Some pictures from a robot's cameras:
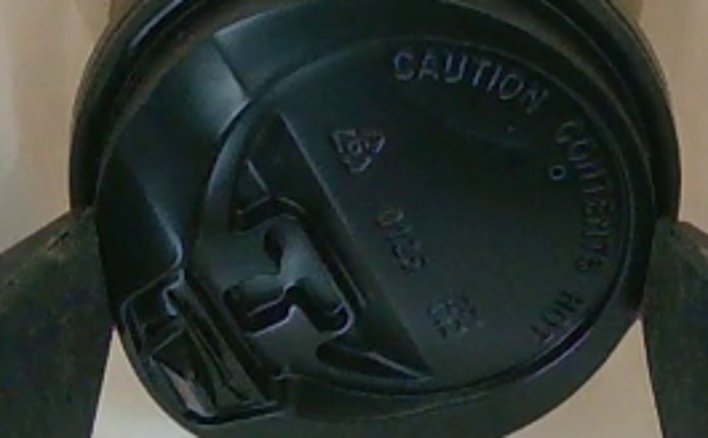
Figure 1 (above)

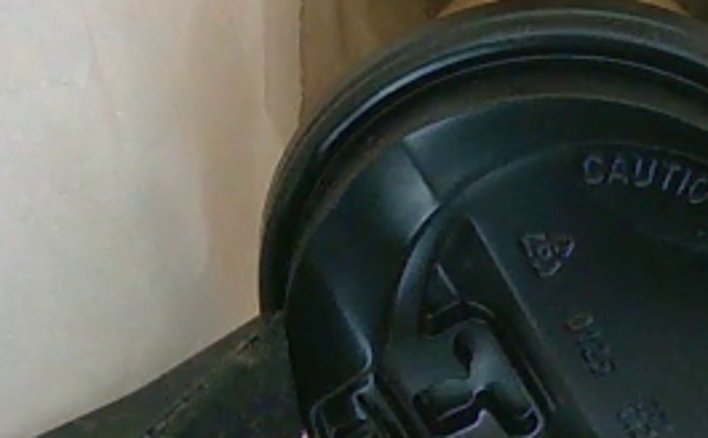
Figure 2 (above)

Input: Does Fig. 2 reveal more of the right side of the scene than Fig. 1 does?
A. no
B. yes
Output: A
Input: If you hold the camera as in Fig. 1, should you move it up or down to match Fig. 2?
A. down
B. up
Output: B
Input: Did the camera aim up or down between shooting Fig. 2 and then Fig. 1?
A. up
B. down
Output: B
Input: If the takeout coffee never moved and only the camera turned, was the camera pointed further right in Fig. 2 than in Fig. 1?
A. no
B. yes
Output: A
